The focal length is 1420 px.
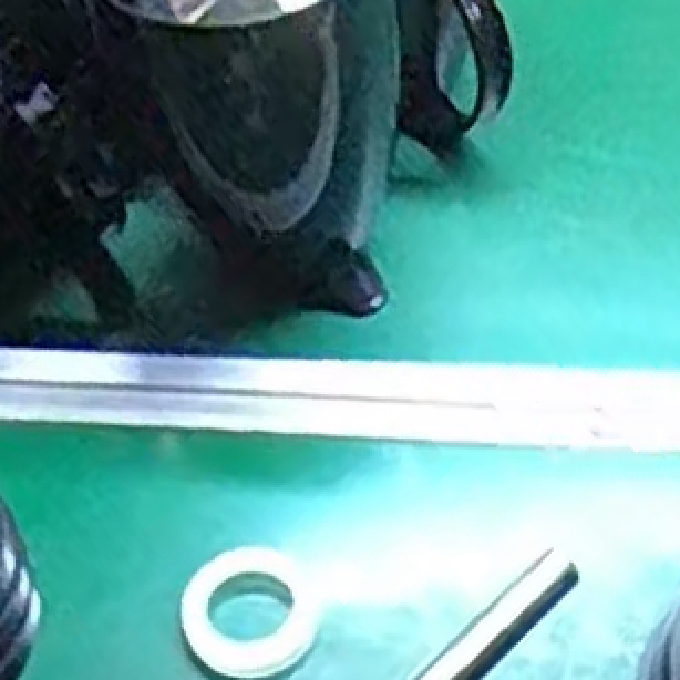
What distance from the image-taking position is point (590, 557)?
23.86 inches

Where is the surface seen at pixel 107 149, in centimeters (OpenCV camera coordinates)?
(-11.2, -9.2, 70.7)

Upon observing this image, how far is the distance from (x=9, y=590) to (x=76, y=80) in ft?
0.798

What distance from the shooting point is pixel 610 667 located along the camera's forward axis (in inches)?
23.01

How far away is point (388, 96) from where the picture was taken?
2.261 ft

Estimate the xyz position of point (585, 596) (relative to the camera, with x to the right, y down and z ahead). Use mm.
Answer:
(105, 110, 598)

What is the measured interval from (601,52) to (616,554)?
308 millimetres

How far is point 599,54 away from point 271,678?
0.394 m

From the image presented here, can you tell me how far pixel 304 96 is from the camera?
665 millimetres

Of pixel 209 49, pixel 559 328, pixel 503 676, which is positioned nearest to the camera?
pixel 503 676

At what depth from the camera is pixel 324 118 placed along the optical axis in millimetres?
672

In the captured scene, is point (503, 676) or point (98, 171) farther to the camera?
point (98, 171)

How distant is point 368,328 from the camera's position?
0.739 metres

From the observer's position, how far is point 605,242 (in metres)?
0.770

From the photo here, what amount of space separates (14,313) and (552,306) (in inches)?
11.17

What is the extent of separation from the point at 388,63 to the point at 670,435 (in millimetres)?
218

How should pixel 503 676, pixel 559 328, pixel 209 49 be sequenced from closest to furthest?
pixel 503 676, pixel 209 49, pixel 559 328

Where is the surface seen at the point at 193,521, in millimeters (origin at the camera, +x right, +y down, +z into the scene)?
(-66, 82, 637)

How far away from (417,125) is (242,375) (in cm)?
15.1

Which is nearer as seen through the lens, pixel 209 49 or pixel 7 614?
pixel 7 614

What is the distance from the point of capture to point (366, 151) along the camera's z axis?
2.290 ft

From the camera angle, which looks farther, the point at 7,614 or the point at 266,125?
the point at 266,125

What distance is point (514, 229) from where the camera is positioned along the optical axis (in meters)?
0.756
